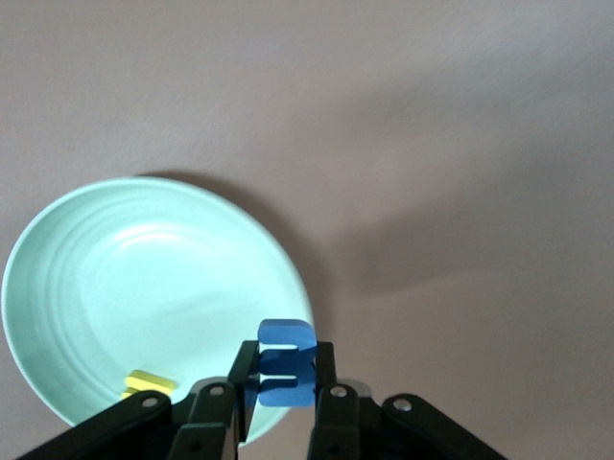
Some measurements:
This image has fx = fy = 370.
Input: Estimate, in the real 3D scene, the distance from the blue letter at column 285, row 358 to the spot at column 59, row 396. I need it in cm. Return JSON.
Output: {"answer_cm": 21.1}
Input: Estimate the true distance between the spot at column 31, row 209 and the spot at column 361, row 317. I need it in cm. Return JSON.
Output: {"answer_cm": 23.5}
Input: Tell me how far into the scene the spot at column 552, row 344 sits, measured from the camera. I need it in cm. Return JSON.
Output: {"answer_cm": 26.1}
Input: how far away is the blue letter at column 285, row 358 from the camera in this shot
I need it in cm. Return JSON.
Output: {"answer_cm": 14.6}
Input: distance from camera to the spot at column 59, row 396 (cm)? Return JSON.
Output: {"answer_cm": 25.8}
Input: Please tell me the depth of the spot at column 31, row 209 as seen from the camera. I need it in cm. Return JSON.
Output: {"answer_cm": 24.6}
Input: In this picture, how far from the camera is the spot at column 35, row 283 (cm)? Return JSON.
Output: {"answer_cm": 24.3}
